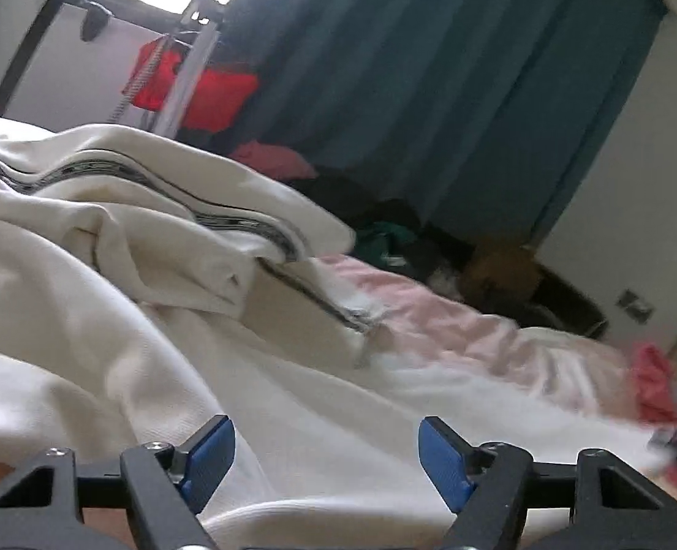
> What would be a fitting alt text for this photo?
A robot gripper's two fingers reach toward rumpled cream fabric in a room with a dark curtain.
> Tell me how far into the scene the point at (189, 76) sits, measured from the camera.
1010 mm
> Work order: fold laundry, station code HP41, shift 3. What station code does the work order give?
HP41
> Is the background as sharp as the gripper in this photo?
No, the background is softer and blurrier than the gripper.
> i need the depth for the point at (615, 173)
1774 mm
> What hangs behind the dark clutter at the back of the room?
A dark blue-green curtain
